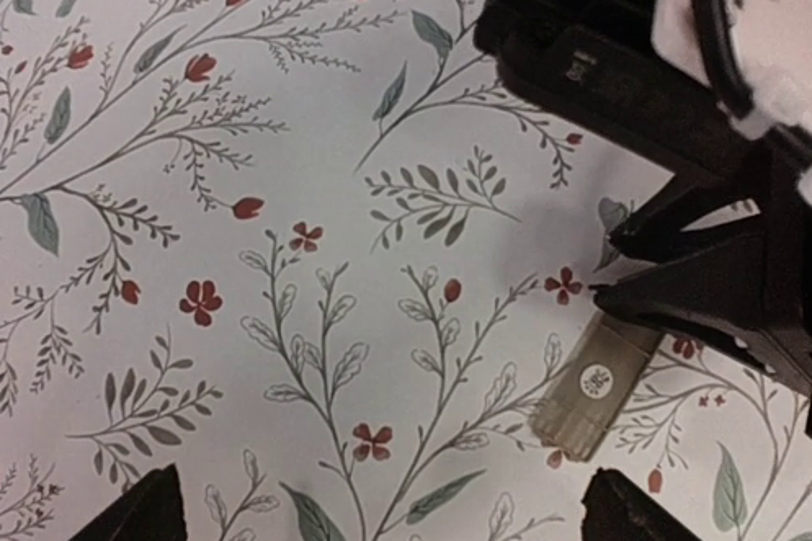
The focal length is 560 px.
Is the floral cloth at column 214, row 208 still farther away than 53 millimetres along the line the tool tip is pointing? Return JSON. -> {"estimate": true}
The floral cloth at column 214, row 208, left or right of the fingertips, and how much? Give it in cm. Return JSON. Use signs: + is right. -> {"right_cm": -6.5}
